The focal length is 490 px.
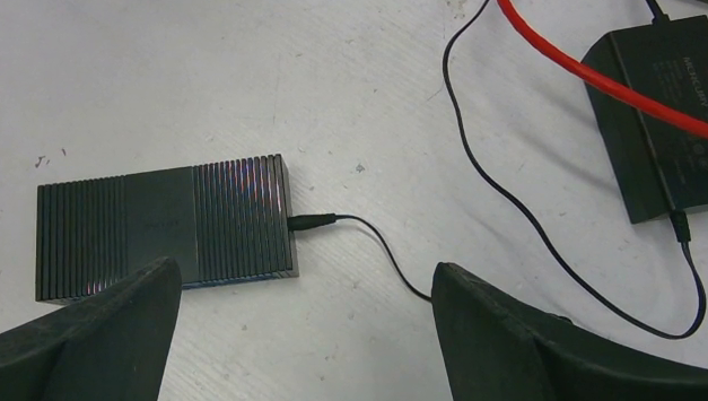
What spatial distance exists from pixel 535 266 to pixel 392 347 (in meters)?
0.093

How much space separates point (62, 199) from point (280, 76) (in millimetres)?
148

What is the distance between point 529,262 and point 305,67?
0.179 m

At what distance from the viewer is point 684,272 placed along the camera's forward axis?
286 mm

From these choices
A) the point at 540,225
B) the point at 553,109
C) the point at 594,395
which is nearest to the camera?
the point at 594,395

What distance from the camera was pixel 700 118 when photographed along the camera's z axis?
27.0cm

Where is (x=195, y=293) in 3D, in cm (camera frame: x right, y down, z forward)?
(-9.1, 5.3, 27.4)

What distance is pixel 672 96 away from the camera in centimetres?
27.3

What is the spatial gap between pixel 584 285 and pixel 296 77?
20.9cm

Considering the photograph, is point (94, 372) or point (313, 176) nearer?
point (94, 372)

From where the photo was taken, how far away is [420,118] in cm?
30.6

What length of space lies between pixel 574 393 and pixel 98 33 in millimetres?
346

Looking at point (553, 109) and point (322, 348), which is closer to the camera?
point (322, 348)

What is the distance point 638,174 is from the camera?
0.912ft

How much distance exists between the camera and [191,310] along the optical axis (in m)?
0.272

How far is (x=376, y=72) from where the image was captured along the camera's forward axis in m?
0.313

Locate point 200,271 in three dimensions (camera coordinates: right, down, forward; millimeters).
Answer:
(-81, 37, 252)

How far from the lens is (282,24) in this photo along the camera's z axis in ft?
1.052

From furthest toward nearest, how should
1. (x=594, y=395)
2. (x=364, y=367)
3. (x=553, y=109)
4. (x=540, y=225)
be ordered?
(x=553, y=109) > (x=540, y=225) > (x=364, y=367) > (x=594, y=395)

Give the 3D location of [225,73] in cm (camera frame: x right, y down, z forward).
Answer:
(-8.3, -8.1, 31.0)

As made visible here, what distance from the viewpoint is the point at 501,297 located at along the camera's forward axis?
0.112 meters

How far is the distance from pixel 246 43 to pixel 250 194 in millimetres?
113

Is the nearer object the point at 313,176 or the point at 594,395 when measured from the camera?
the point at 594,395
